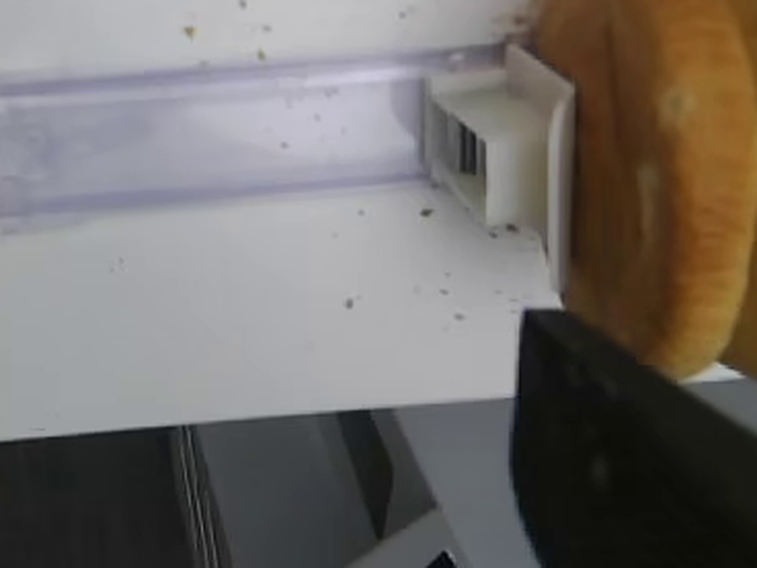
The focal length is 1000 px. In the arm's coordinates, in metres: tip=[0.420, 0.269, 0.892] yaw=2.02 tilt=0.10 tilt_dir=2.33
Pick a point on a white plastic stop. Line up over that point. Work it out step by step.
White plastic stop: pixel (501, 148)
Going straight down, the gripper lands at: (190, 95)
Gap right in the picture: about 0.060 m
Gap up in the picture: about 0.000 m
Picture right, in the arm's axes = (cos(yaw), sin(yaw)) = (cos(2.02), sin(2.02)) = (-0.434, 0.901)
Picture up, in the arm's axes = (-sin(yaw), cos(yaw)) = (-0.901, -0.434)
Move = gap right * picture right + gap up * picture up = 0.060 * (-0.434, 0.901) + 0.000 * (-0.901, -0.434) = (-0.026, 0.054) m
Goal = tip + move = (0.420, 0.269) + (-0.026, 0.054) = (0.394, 0.323) m
Distance to move = sqrt((-0.026)^2 + 0.054^2) = 0.060 m
Lined up already (within 0.02 m)? 0.060 >= 0.02, so no
